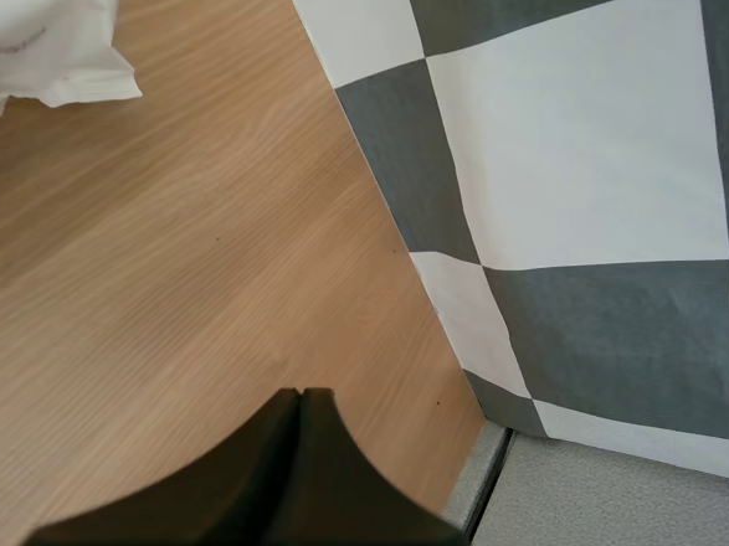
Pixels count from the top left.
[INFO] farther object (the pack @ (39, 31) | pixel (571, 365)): Pixel (571, 365)
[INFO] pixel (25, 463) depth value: 22.3 cm
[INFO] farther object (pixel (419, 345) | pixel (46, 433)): Pixel (419, 345)
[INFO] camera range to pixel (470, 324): 44.8 cm
